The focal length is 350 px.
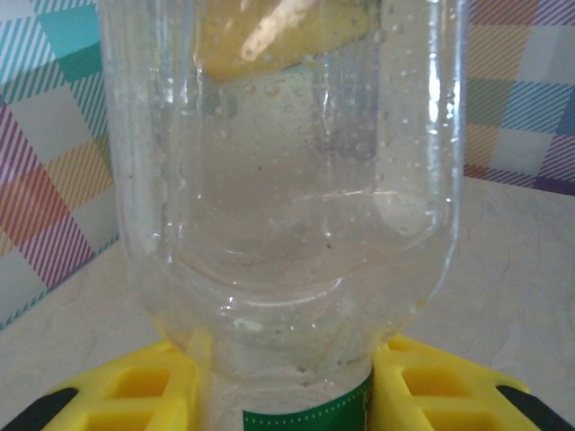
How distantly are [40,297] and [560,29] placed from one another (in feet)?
3.00

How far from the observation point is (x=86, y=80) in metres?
0.53

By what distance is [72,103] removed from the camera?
52.0cm

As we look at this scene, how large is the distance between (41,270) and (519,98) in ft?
2.81

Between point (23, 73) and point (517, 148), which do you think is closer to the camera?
point (23, 73)

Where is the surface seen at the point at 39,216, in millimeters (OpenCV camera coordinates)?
(-359, 0, 518)

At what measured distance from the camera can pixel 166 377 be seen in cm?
6.8

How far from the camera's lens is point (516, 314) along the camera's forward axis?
1.423 ft

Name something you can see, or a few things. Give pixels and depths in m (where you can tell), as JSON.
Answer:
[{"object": "green label band", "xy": [305, 415]}, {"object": "pale worktop", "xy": [511, 269], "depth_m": 0.490}, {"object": "clear bottle", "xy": [288, 224]}]

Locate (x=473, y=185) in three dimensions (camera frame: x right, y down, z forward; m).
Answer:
(0.356, -0.058, 0.655)

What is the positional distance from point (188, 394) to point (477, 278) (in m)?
0.51

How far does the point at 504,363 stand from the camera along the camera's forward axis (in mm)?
387

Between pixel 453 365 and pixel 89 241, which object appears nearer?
pixel 453 365

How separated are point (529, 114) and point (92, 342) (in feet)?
2.62

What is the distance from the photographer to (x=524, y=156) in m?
0.68

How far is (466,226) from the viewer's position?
56.8 cm

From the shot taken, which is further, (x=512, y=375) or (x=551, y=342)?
(x=551, y=342)

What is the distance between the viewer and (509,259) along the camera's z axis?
0.51 metres
